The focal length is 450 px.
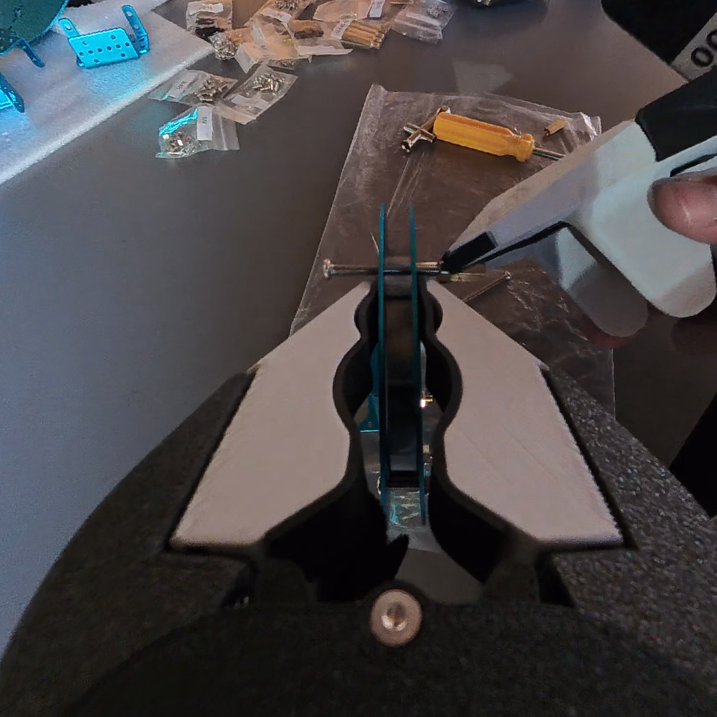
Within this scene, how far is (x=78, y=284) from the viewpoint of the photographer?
0.29m

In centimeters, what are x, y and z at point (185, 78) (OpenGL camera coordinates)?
(-13.6, 22.6, -36.3)

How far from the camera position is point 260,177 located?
31.3 cm

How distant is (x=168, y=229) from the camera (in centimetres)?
30.3

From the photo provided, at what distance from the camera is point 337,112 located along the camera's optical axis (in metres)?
0.33

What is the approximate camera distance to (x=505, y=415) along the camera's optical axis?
8.2 cm

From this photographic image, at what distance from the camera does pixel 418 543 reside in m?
0.21

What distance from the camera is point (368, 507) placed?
21.1cm

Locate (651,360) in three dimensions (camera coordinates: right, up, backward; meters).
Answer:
(0.157, -0.001, -0.226)

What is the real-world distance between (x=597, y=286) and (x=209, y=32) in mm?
409

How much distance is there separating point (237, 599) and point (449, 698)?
30mm

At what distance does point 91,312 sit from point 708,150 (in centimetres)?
30.9

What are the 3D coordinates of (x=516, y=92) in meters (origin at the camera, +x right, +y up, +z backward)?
(0.122, 0.203, -0.319)

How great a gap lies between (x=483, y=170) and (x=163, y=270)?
0.22m

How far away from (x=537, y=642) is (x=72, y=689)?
51mm

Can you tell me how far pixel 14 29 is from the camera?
1.313 feet

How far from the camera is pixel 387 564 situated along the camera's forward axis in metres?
0.21
